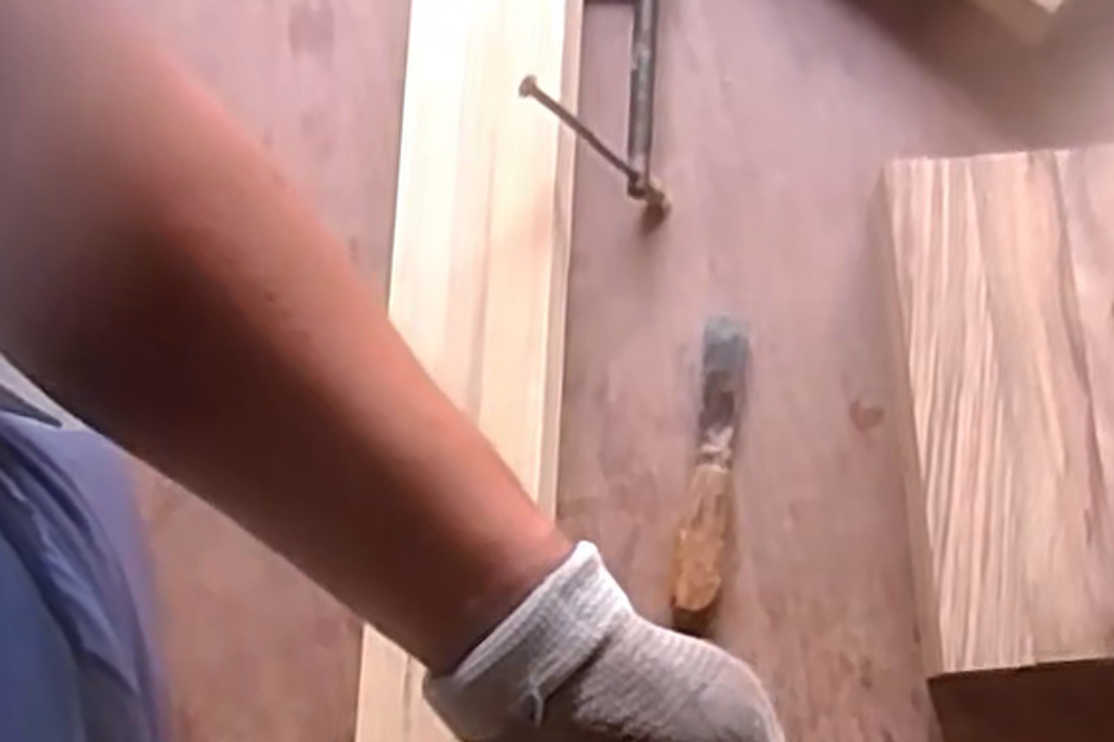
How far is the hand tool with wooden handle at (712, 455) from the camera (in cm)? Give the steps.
Endpoints: (734, 320), (692, 632)
Actual span ≈ 15.9 cm
Span in pixels = sqrt((734 - 692)^2 + (632 - 320)^2) = 315 px
Focal length ≈ 1270 px
Distance from the camera = focal length * actual span / span in pixels = 1270 * 15.9 / 315 = 64.1 cm
